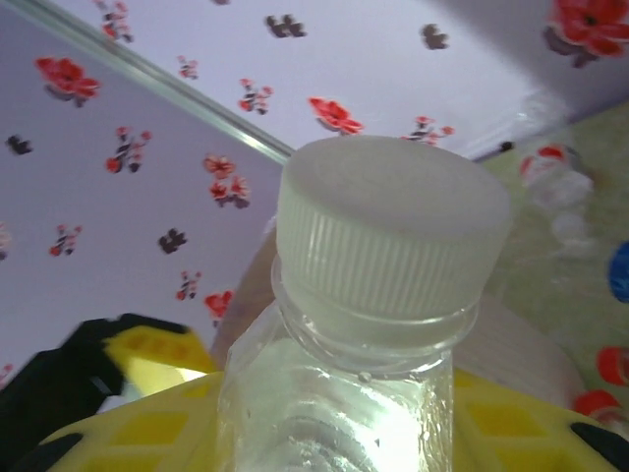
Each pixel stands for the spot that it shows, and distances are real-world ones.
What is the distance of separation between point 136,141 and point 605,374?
33.49 inches

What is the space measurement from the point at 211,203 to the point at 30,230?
1.108ft

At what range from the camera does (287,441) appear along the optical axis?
0.075 m

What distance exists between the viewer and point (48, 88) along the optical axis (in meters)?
0.749

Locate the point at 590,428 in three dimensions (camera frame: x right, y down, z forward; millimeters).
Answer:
(44, 31, 61)

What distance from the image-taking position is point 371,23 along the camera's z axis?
53.5 centimetres

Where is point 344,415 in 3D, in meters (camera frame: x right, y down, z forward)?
(0.005, 0.035, 0.075)

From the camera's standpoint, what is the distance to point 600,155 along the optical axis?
463mm

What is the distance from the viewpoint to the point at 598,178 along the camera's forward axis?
0.451m

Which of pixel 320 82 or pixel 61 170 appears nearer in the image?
pixel 320 82

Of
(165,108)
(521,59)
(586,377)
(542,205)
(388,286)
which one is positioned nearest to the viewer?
(388,286)

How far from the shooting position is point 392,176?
0.083 metres

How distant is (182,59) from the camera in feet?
2.518

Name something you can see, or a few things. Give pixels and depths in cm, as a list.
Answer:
- white cap [393,237]: 6.8 cm

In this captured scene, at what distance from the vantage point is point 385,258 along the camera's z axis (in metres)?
0.068

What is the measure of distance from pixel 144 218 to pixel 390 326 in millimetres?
806

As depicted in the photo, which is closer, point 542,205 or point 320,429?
point 320,429

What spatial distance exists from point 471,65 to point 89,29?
29.32 inches
